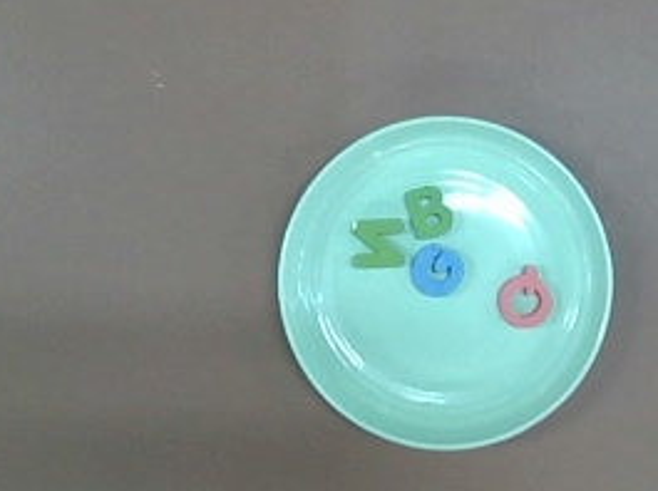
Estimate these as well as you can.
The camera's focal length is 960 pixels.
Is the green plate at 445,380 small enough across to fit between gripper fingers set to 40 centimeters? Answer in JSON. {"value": true}
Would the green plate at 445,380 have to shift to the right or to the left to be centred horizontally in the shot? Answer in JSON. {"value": "left"}
